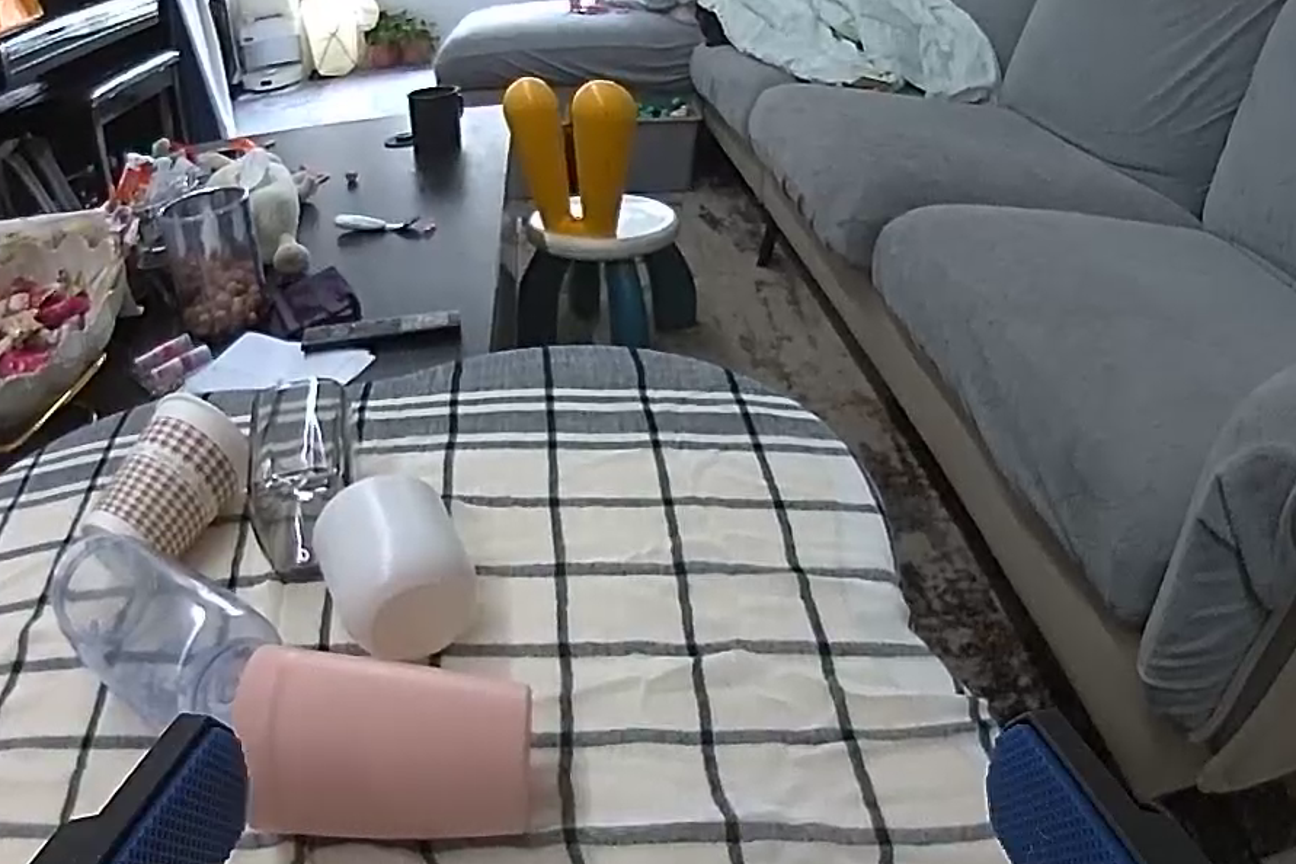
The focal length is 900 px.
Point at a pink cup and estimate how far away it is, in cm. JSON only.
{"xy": [357, 748], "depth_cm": 29.4}
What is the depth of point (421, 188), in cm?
125.6
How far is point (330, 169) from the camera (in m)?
1.361
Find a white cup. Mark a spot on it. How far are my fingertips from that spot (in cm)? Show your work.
Where the fingertips would meet: pixel (623, 713), depth ≈ 12.9 cm
White cup: pixel (397, 570), depth ≈ 37.7 cm
Forward = object depth − fingertip depth = 37.7 − 12.9 = 24.8 cm
Right of the fingertips ≈ -9.5 cm
Down from the fingertips ≈ 0.9 cm
Total distance = √(forward² + right² + down²) = √(24.8² + (-9.5)² + 0.9²) = 26.6 cm
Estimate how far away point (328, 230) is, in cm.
111.8
